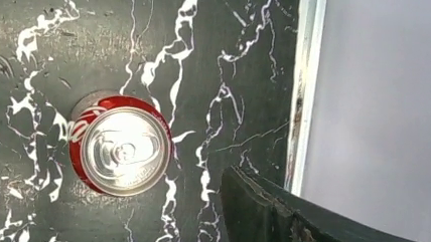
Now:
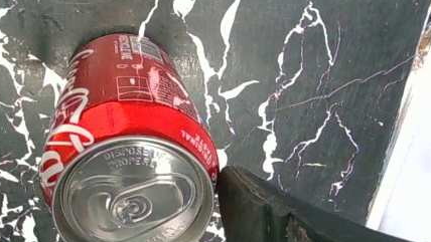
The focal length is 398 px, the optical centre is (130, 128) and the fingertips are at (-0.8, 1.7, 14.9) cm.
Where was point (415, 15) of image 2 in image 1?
[285, 96]
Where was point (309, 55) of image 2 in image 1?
[226, 116]
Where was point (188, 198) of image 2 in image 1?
[157, 149]
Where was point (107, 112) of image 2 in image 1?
[113, 101]
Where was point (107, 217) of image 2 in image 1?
[111, 159]
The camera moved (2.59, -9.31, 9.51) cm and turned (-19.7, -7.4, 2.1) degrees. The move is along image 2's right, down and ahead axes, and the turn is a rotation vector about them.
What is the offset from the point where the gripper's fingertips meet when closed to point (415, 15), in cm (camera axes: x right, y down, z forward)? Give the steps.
Same point in image 1: (285, 96)
Lens distortion: small
Without the rotation = (285, 96) rotated by (19.7, 7.4, -2.1) degrees = (363, -67)
Disparity in y = -67 - 15 = -82 px
Pixels from centre = -67 - 128 = -195 px
Depth = (focal length · move down - pixels from centre · move ahead) / disparity = (398 · (-9.31) - (-195) · 9.51) / (-82) = (-3705.38 - (-1854.45)) / (-82) = -1850.93 / (-82) = 22.6 cm
Right of the camera ≈ 16.4 cm
Down from the camera ≈ -6.5 cm
From the fingertips = (right, down, depth) - fingertips = (16.4, -6.5, 22.6) - (-0.8, 1.7, 14.9) = (17.2, -8.2, 7.7) cm
Between the fingers? no
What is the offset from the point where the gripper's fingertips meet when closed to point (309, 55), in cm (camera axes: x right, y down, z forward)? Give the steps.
Same point in image 1: (226, 116)
Lens distortion: small
Without the rotation = (226, 116) rotated by (19.7, 7.4, -2.1) degrees = (290, -37)
Disparity in y = -37 - 55 = -92 px
Pixels from centre = -37 - 128 = -165 px
Depth = (focal length · move down - pixels from centre · move ahead) / disparity = (398 · (-9.31) - (-165) · 9.51) / (-92) = (-3705.38 - (-1569.15)) / (-92) = -2136.23 / (-92) = 23.2 cm
Right of the camera = (x - centre x) · depth / focal length = (309 - 130) · 23.2 / 398 = 10.4 cm
Down from the camera = (y - centre y) · depth / focal length = (55 - 128) · 23.2 / 398 = -4.3 cm
From the fingertips = (right, down, depth) - fingertips = (10.4, -4.3, 23.2) - (-0.8, 1.7, 14.9) = (11.2, -6.0, 8.3) cm
Between the fingers? no
